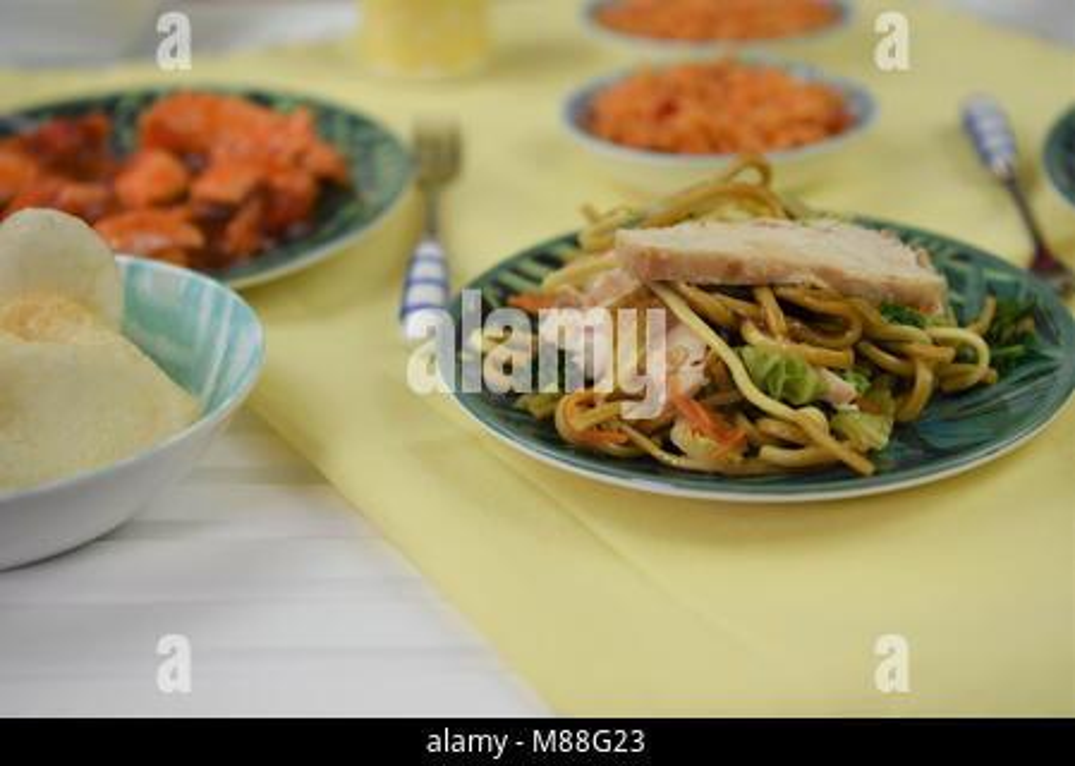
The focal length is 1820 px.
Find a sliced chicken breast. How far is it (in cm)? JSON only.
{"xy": [786, 259], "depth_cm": 67.1}
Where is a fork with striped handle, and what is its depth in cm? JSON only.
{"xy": [429, 245], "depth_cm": 81.6}
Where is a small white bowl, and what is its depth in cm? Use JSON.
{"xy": [702, 163], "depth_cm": 85.2}
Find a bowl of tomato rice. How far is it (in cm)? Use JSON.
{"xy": [712, 118], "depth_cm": 90.1}
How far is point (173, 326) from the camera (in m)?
0.701
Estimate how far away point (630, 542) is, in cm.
63.1
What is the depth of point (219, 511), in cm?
66.8
